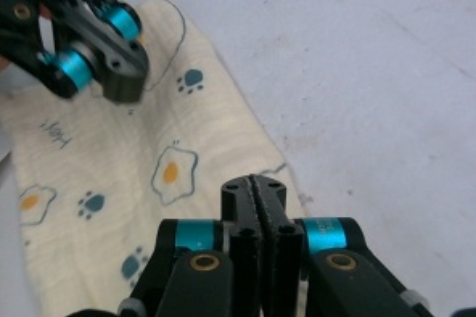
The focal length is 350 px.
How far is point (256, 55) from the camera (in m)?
0.21
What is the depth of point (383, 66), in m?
0.18
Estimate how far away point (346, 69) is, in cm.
18.3
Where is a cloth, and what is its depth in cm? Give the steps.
Location: (127, 164)
Edge pixels: (22, 210), (242, 100)
Size in pixels = sqrt((242 - 22)^2 + (210 - 100)^2) = 246 px
True size ≈ 14.2 cm
Distance = focal length * true size / size in pixels = 350 * 14.2 / 246 = 20.2 cm
